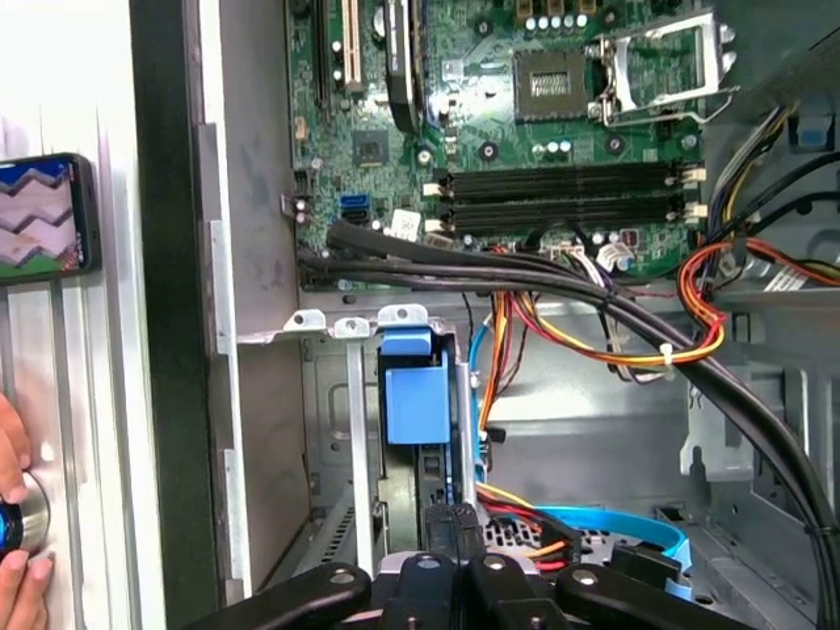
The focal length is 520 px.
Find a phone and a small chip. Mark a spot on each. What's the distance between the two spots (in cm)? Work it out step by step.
Phone: at (47, 196), depth ≈ 33.8 cm
Small chip: at (369, 143), depth ≈ 31.8 cm
Offset in the image plane ≈ 21.6 cm
Depth offset = 33.8 - 31.8 = 2.0 cm
Total distance = √(offset in the image plane² + depth offset²) = √(21.6² + 2.0²) = 21.7 cm
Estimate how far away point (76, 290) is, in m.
0.351
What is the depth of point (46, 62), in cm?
34.6
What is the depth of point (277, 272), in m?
0.294
